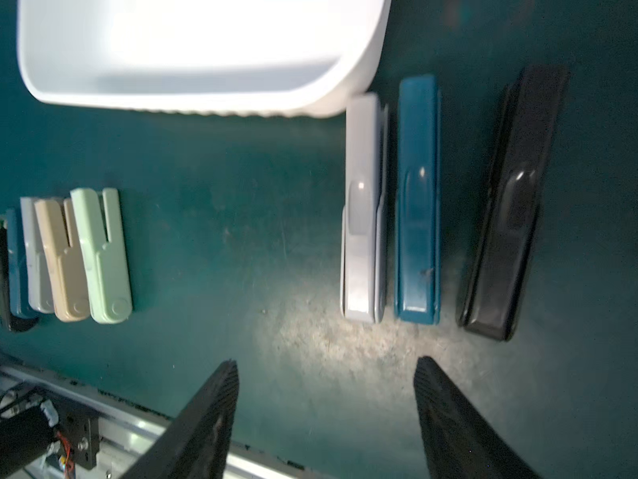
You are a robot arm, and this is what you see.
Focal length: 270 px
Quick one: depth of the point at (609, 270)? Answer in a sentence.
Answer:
The distance between the lens and the point at (609, 270) is 159 millimeters.
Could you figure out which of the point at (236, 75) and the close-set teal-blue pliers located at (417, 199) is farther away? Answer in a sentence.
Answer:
In this photo, of the point at (236, 75) and the close-set teal-blue pliers located at (417, 199), the more distant one is the point at (236, 75).
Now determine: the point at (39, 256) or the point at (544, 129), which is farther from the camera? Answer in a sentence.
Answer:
Ranking the point at (39, 256) and the point at (544, 129) by depth, the farther comes out as the point at (39, 256).
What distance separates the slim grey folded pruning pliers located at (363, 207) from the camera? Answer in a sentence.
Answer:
The z-distance from the camera to the slim grey folded pruning pliers located at (363, 207) is 180 millimeters.
